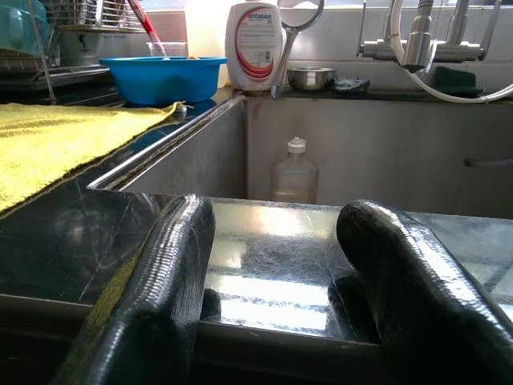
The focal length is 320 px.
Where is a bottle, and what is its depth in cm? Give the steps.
Location: (294, 176)
Endpoints: (273, 168), (316, 171)
Size in pixels = sqrt((316 - 273)^2 + (171 - 168)^2) = 43 px
Actual size ≈ 7.2 cm
Distance = focal length * actual size / size in pixels = 320 * 7.2 / 43 = 53.6 cm
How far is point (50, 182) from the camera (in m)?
0.181
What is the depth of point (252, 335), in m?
0.084
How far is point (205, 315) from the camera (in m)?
0.090
